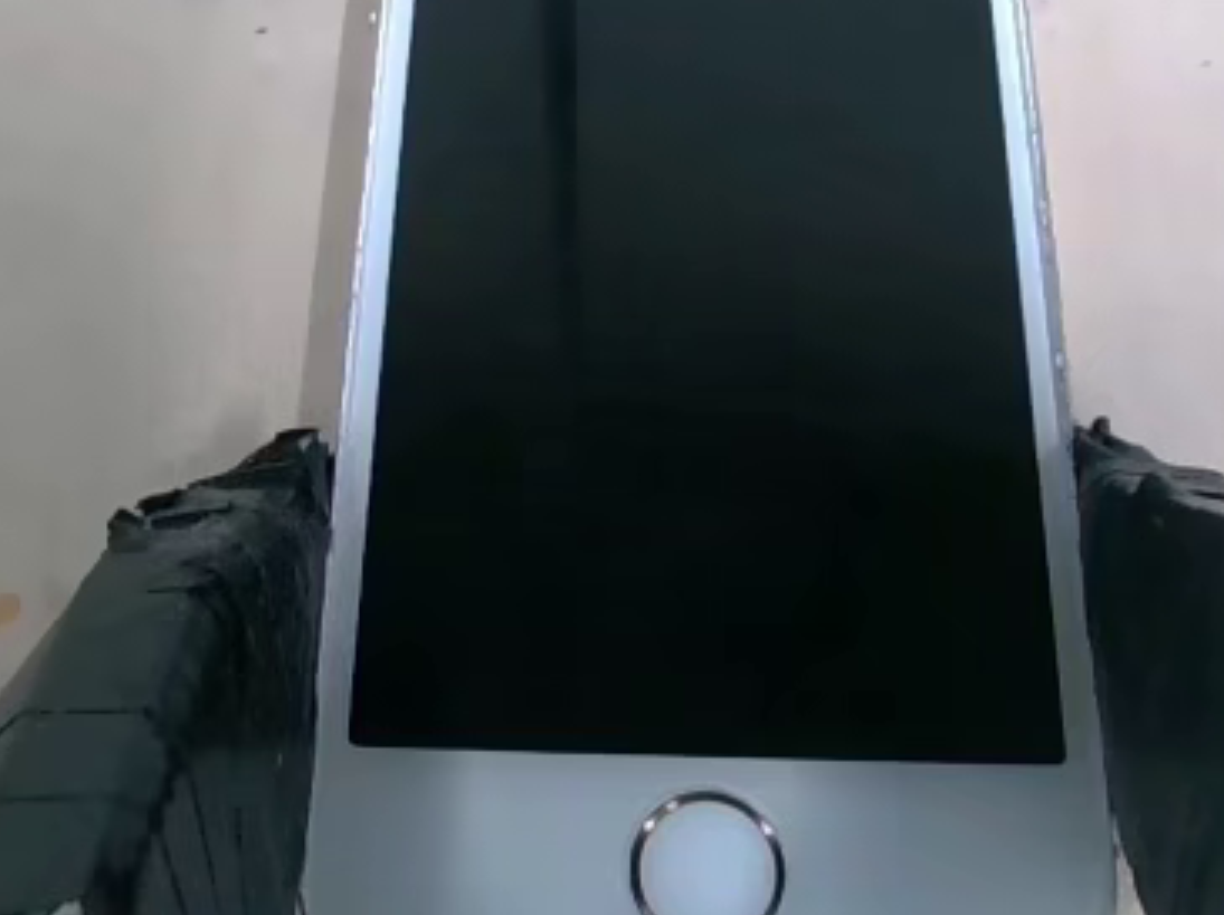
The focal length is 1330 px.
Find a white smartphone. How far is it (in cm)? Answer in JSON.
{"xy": [705, 658], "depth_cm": 9.3}
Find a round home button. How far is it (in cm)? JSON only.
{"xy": [705, 859], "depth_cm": 8.8}
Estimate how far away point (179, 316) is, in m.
0.116
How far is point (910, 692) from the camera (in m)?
0.092
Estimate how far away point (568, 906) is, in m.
0.088
